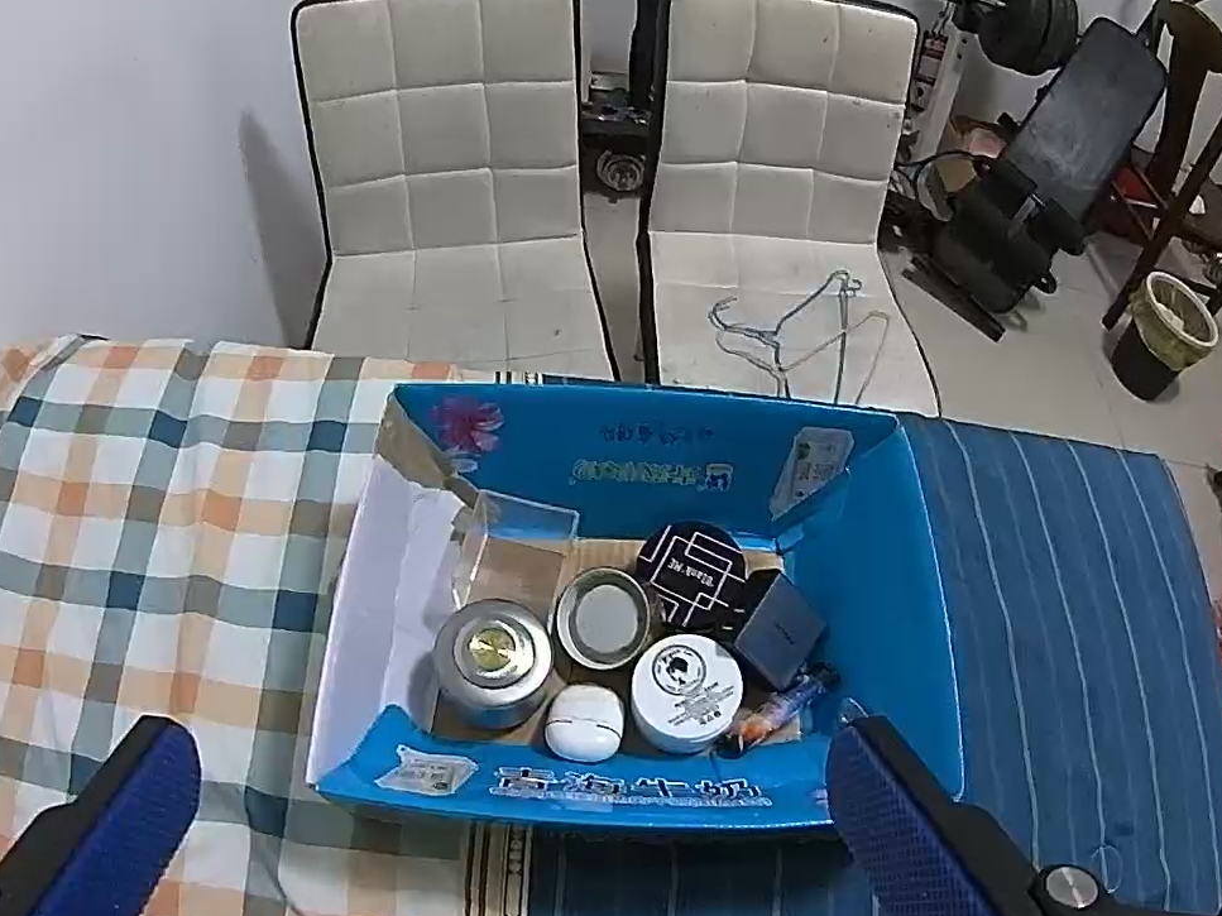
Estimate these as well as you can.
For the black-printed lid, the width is 2.6 in.
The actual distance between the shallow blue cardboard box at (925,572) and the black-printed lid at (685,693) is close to 6.2 in.
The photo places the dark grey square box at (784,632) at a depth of 17.5 in.
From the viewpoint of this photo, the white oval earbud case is 17.1 in away.
